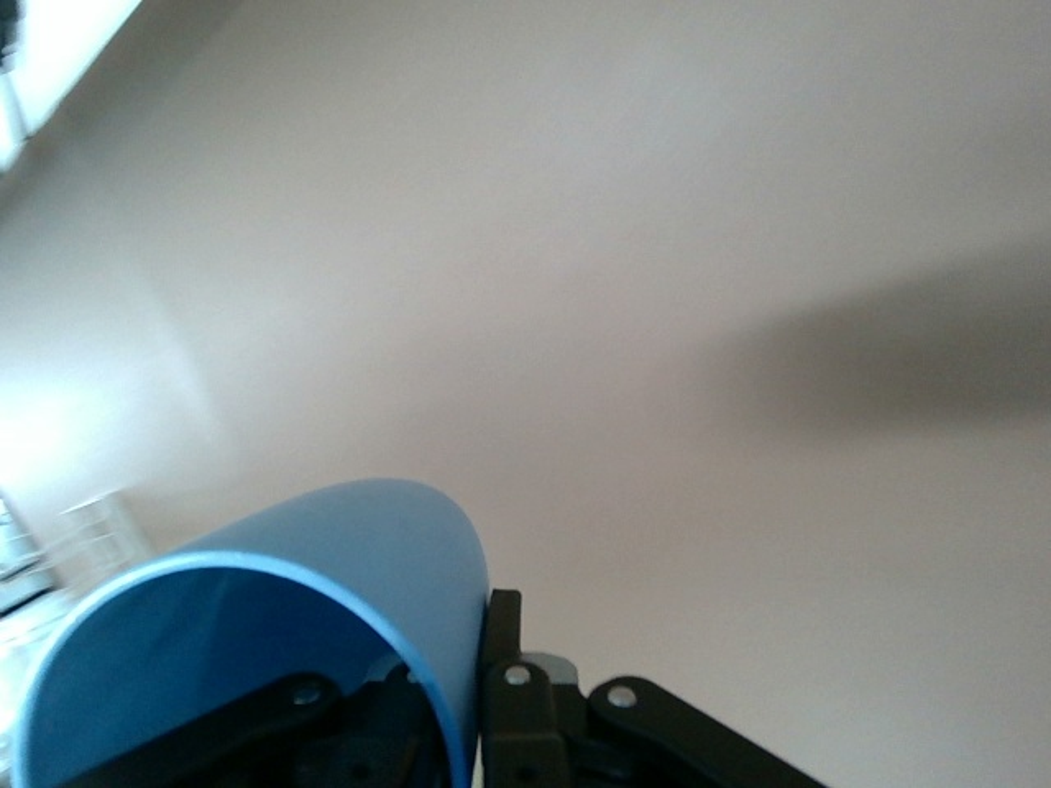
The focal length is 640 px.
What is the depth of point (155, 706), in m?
0.142
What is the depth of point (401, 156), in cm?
41.8
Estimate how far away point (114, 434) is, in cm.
80.3
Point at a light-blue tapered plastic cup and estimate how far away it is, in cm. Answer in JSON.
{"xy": [355, 578], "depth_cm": 10.7}
